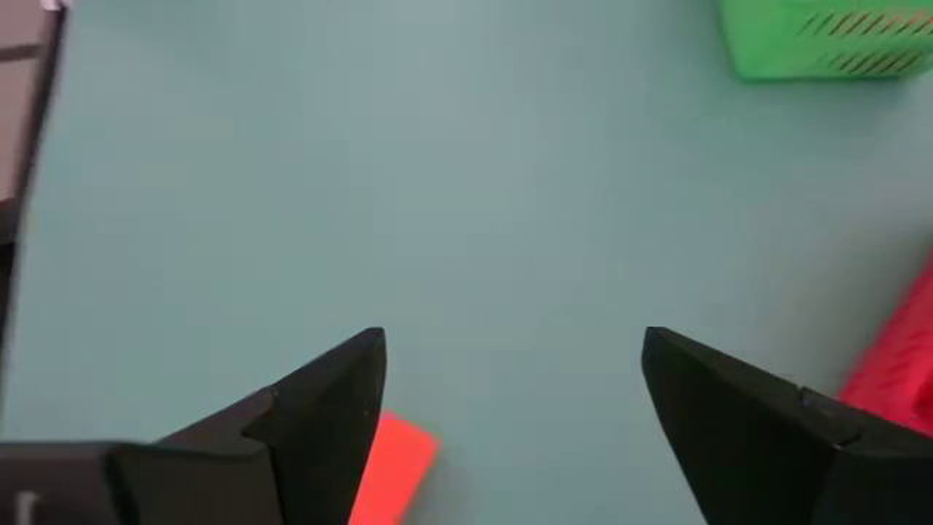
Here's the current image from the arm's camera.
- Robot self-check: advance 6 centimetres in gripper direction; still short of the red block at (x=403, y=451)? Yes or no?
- No.
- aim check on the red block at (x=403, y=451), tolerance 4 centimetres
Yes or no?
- No.
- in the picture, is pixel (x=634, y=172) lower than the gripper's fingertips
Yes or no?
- No.
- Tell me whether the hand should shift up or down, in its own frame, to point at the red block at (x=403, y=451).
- Down.
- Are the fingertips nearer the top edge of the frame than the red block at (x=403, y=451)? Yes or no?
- Yes.
